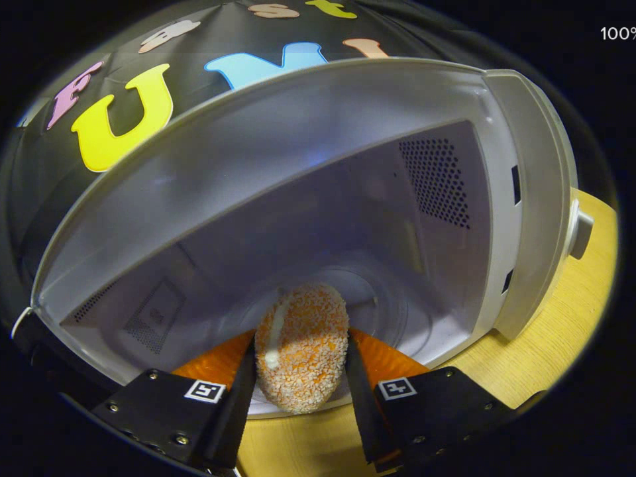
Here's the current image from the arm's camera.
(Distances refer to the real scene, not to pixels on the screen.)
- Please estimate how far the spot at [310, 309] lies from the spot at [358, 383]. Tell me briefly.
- The distance is about 0.060 metres.
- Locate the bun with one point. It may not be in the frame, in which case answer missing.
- [302, 344]
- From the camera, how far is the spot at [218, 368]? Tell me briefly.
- The depth is 0.079 metres.
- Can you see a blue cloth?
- No.
